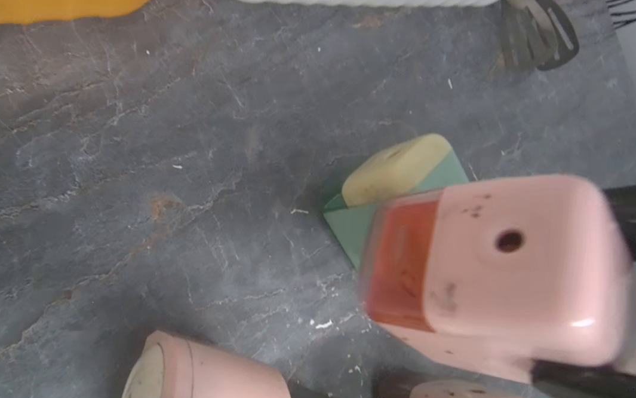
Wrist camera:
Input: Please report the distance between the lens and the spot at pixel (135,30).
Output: about 9.2 in
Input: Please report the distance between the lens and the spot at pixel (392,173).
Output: about 9.5 in
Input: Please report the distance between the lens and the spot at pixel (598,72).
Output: about 22.5 in
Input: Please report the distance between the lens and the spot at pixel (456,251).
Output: about 6.3 in
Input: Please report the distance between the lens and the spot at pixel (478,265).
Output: about 6.1 in
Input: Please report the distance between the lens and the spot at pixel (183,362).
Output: about 5.8 in
